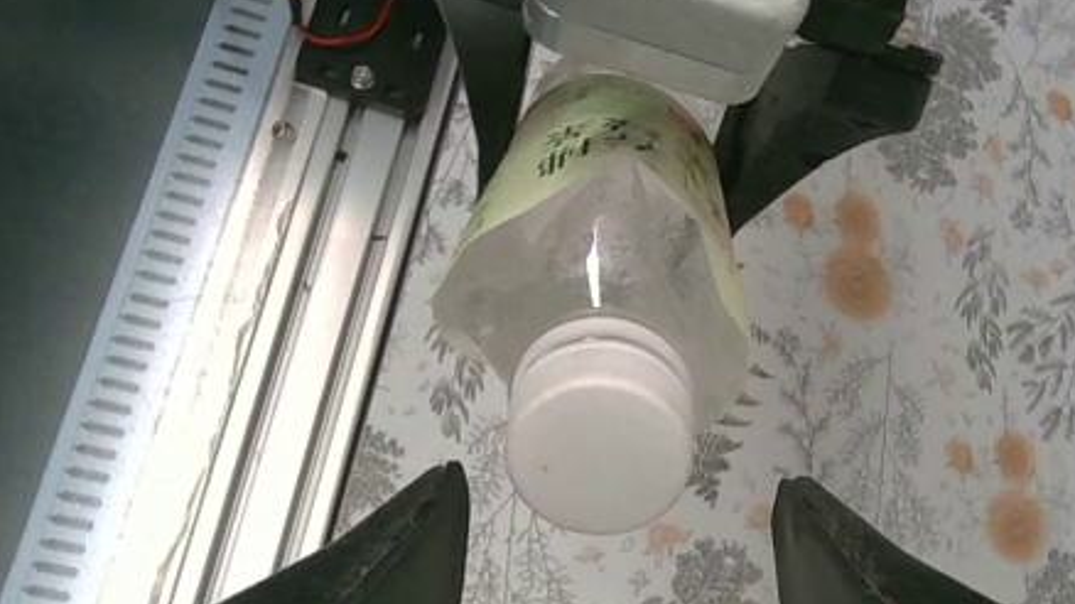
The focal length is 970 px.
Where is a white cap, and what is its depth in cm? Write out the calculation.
Pixel: (602, 430)
Edge pixels: (600, 317), (600, 534)
Span in pixels = 534 − 317 = 217 px
Physical span ≈ 3.5 cm
Depth = focal length × physical span / span in pixels = 970 × 3.5 / 217 = 15.6 cm
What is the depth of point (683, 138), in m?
0.226
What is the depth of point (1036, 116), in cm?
64.6
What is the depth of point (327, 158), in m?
0.512
